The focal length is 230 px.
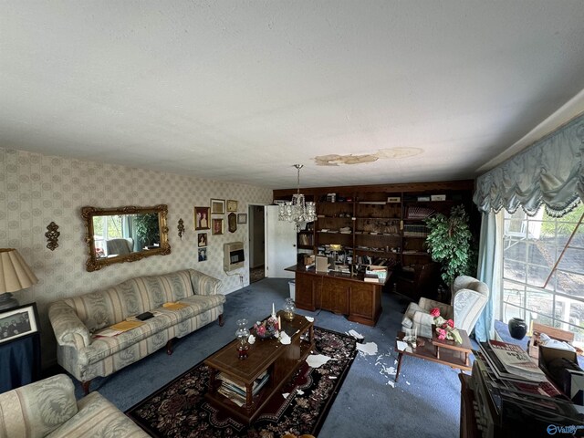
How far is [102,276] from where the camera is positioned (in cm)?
310

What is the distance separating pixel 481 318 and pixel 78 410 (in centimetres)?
423

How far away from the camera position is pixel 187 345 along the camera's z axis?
123 inches

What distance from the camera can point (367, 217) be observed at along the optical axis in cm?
535

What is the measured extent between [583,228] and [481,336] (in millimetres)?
1719

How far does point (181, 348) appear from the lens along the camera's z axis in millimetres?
3049

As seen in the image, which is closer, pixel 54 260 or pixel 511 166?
pixel 511 166

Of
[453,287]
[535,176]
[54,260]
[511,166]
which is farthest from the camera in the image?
[453,287]

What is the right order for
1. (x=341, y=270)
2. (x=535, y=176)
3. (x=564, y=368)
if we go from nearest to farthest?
(x=564, y=368)
(x=535, y=176)
(x=341, y=270)

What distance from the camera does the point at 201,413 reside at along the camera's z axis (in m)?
2.08

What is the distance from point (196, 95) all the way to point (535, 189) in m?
2.38

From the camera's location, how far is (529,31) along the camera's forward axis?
736 millimetres

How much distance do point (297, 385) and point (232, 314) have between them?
1.96 meters

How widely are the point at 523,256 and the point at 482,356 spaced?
233 centimetres

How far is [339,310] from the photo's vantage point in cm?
392

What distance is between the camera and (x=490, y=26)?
2.36ft

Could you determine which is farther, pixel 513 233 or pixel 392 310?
pixel 392 310

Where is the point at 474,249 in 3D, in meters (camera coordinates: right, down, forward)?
(3.00, 0.50, 3.83)

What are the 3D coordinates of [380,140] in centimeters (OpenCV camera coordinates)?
(72, -64, 190)

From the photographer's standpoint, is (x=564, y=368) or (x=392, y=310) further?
(x=392, y=310)

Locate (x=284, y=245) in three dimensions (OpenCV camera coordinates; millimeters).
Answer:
(-203, 680, 6098)

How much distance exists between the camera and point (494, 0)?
0.62 metres

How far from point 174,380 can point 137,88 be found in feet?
8.94
